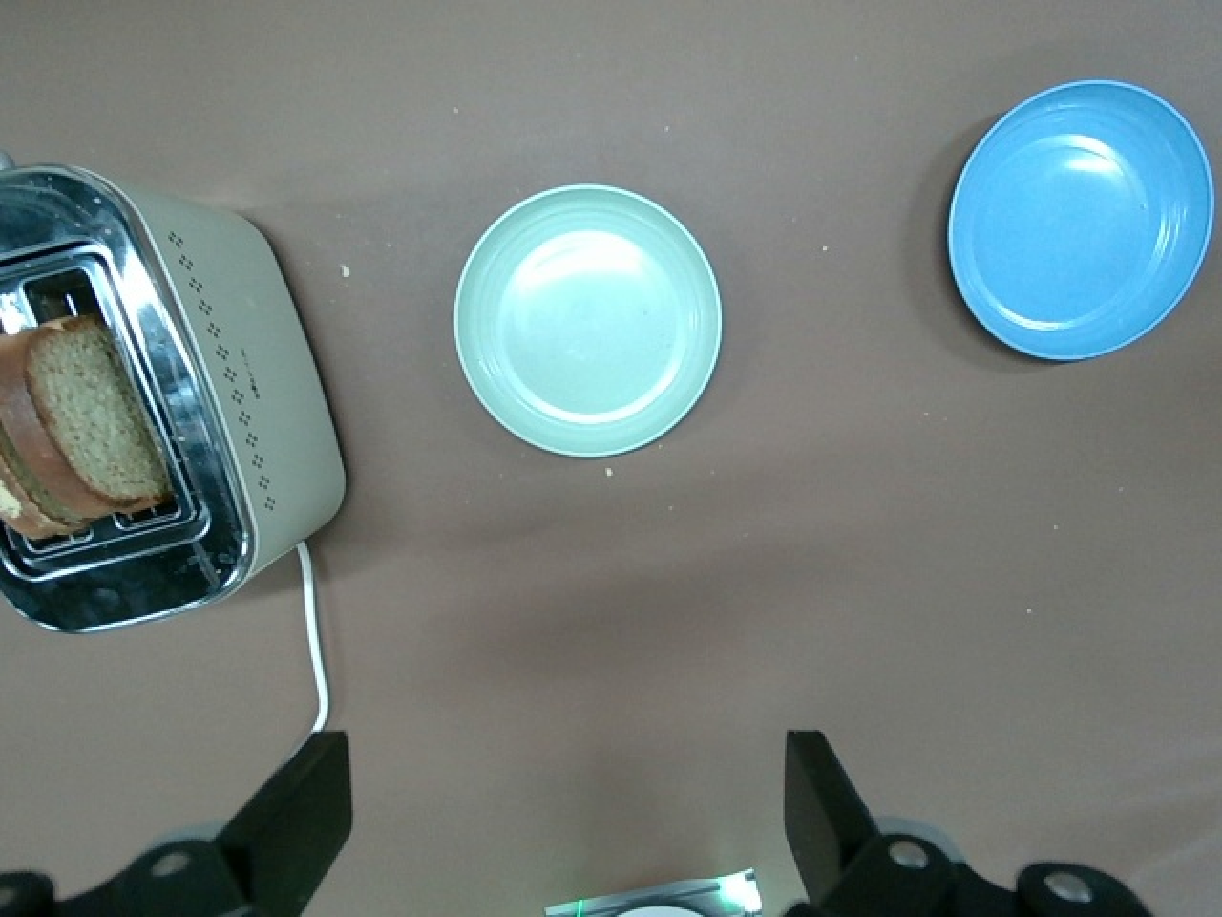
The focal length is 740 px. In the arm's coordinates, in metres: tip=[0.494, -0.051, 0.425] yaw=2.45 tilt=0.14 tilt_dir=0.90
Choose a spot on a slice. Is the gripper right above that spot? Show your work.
Slice: pixel (73, 419)
Going straight down, the gripper lands at: (601, 425)
Gap right in the image ≈ -0.261 m
Gap up in the image ≈ 0.044 m
Image right, in the arm's axes = (cos(yaw), sin(yaw)) = (cos(2.45), sin(2.45)) = (-0.770, 0.638)
Image up, in the arm's axes = (-sin(yaw), cos(yaw)) = (-0.638, -0.770)
Move = gap right × image right + gap up × image up = -0.261 × (-0.770, 0.638) + 0.044 × (-0.638, -0.770) = (0.173, -0.200) m
New position = tip + move = (0.494, -0.051) + (0.173, -0.200) = (0.667, -0.251) m
Distance to move = √(0.173² + (-0.200)²) = 0.264 m
Lined up (within 0.02 m)? 0.264 ≥ 0.02, so no
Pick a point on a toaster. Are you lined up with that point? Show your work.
Toaster: pixel (184, 285)
Going straight down, the gripper lands at: (601, 425)
Gap right in the image ≈ -0.226 m
Gap up in the image ≈ 0.110 m
Image right, in the arm's axes = (cos(yaw), sin(yaw)) = (cos(2.45), sin(2.45)) = (-0.770, 0.638)
Image up, in the arm's axes = (-sin(yaw), cos(yaw)) = (-0.638, -0.770)
Move = gap right × image right + gap up × image up = -0.226 × (-0.770, 0.638) + 0.110 × (-0.638, -0.770) = (0.104, -0.229) m
New position = tip + move = (0.494, -0.051) + (0.104, -0.229) = (0.598, -0.280) m
Distance to move = √(0.104² + (-0.229)²) = 0.252 m
Lined up (within 0.02 m)? 0.252 ≥ 0.02, so no
